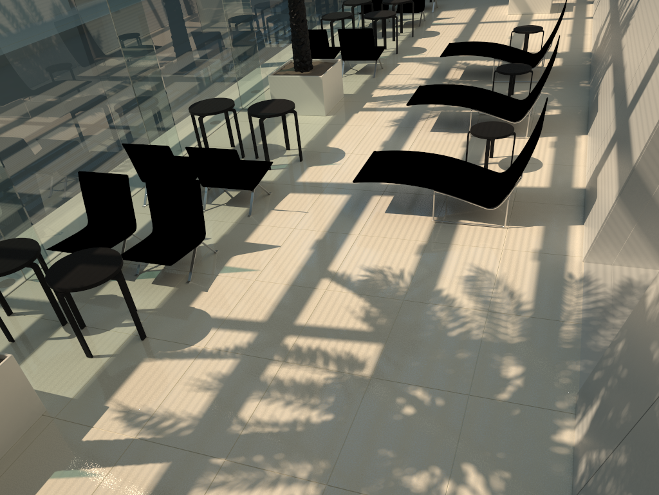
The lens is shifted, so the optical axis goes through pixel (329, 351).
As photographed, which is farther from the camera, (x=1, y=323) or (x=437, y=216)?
(x=437, y=216)

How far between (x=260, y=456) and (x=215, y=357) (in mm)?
1294

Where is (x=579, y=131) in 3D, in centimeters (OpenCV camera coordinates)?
(369, -326, 829)

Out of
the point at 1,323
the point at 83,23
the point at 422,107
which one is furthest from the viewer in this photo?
the point at 422,107

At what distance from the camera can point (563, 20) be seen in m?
13.2

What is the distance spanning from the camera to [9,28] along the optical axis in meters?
5.80

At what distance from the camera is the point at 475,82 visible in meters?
10.4

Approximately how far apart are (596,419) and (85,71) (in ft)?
22.4

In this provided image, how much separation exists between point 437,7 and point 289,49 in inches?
241

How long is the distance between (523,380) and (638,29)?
5386 mm

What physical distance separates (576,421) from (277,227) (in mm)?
4222

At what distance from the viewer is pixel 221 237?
22.5 ft

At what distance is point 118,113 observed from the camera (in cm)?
744

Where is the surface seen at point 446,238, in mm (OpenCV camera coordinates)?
(1326, -1291, 6370)

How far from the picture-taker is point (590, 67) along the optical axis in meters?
10.4

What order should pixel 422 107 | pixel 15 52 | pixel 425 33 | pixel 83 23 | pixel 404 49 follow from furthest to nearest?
pixel 425 33
pixel 404 49
pixel 422 107
pixel 83 23
pixel 15 52

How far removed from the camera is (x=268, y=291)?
5.88 meters

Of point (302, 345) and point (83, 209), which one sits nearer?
point (302, 345)

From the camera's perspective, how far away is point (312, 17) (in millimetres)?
11638

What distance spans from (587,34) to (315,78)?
684cm

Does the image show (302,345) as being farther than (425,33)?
No

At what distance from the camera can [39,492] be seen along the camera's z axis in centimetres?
418

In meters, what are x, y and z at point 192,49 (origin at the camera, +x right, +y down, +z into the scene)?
(-2.13, -4.68, 8.71)
